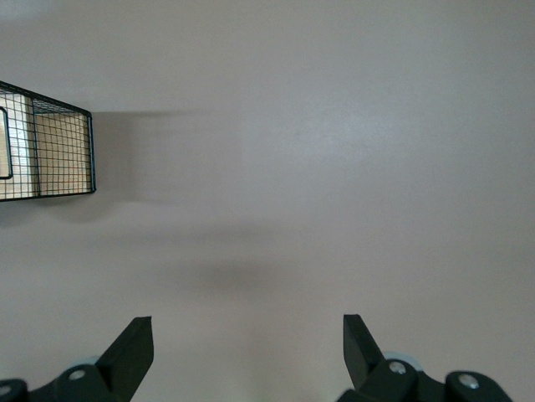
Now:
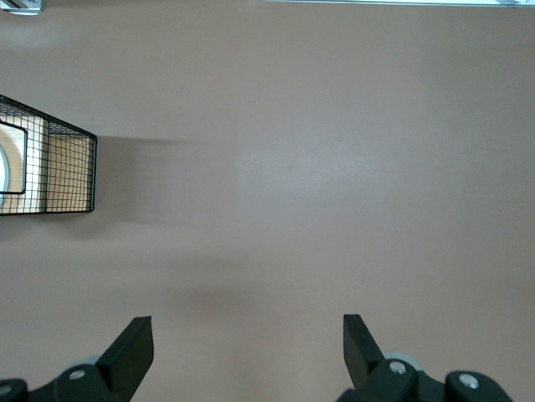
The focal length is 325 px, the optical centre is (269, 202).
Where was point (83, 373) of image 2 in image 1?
on the gripper
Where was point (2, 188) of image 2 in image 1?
out of view
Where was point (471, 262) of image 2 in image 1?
[505, 227]
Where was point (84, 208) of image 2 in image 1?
[84, 189]
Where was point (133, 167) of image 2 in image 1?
[131, 144]
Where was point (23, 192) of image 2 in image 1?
[11, 176]
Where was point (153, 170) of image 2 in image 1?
[152, 145]
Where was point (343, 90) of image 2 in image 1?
[355, 41]
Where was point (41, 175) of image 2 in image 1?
[29, 157]
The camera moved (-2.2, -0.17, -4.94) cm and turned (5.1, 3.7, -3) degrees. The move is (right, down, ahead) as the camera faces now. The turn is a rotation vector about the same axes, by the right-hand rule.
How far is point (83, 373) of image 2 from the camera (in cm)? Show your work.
Same point in image 1: it moves with the camera, so can't triangulate
Depth ≈ 10.4 cm
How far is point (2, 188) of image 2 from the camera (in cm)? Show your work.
Same point in image 1: out of view, so can't triangulate
Depth ≈ 49.0 cm
